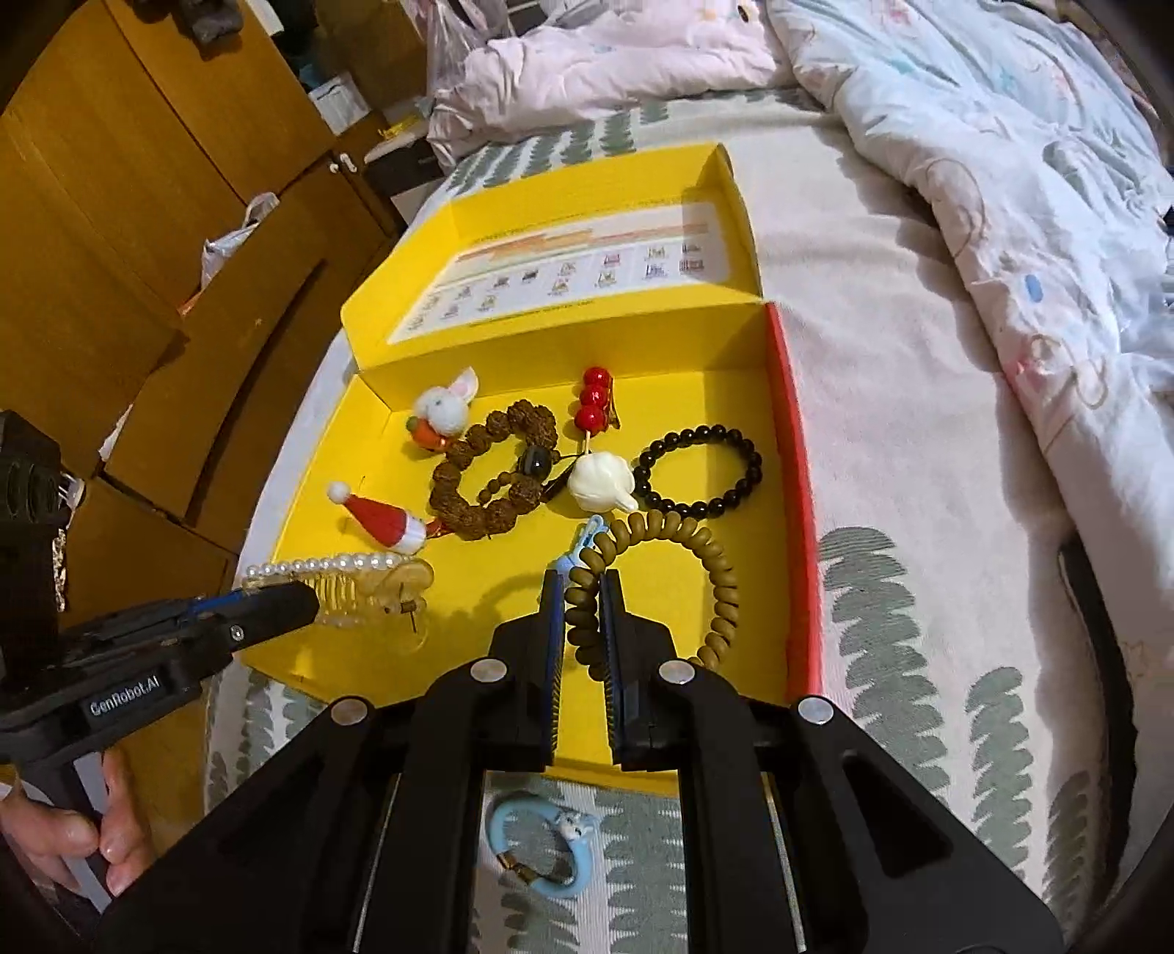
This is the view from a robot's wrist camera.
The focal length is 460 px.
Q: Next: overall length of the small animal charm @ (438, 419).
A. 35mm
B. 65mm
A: B
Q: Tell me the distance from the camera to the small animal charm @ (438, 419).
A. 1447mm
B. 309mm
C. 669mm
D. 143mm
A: B
